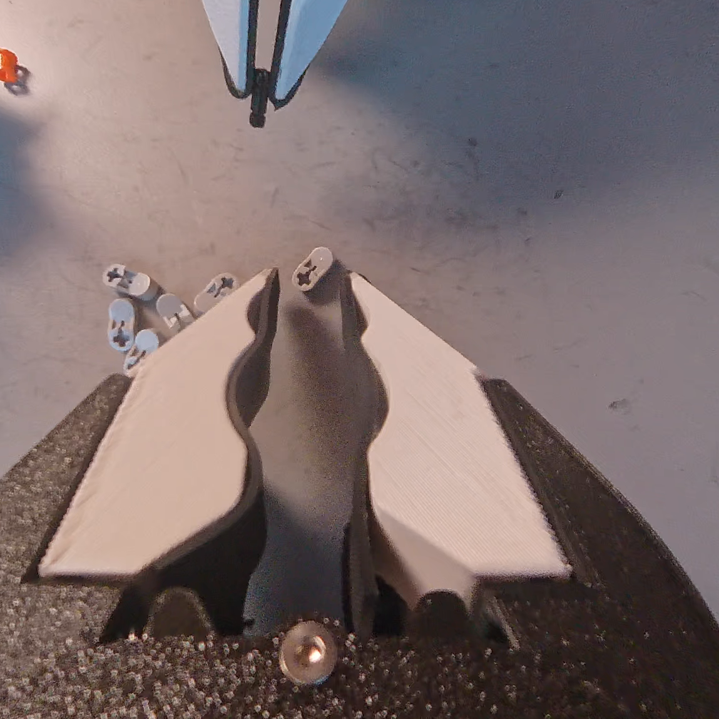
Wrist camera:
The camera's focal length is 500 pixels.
The depth gap between the spot at (164, 295) and the farther spot at (369, 5) is 33 millimetres.
Depth-wise, the spot at (584, 79) exceeds the spot at (124, 680) by 136 millimetres.
Of the spot at (154, 396) and the spot at (637, 441), the one farther from the camera is the spot at (637, 441).
The camera depth at the spot at (405, 304) is 163 millimetres.
